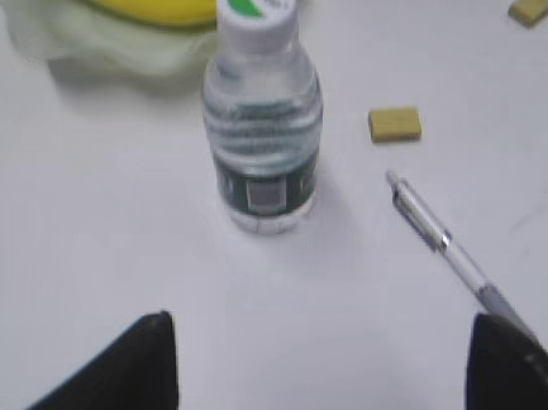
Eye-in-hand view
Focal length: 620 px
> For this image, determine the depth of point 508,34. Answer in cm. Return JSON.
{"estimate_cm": 45.1}
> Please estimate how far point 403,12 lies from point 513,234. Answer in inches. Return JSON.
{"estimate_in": 7.6}
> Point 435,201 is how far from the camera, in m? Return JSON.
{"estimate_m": 0.387}
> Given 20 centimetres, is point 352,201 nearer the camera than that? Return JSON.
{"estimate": false}
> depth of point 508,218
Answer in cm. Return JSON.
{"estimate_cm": 38.0}
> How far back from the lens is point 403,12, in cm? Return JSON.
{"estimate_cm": 46.3}
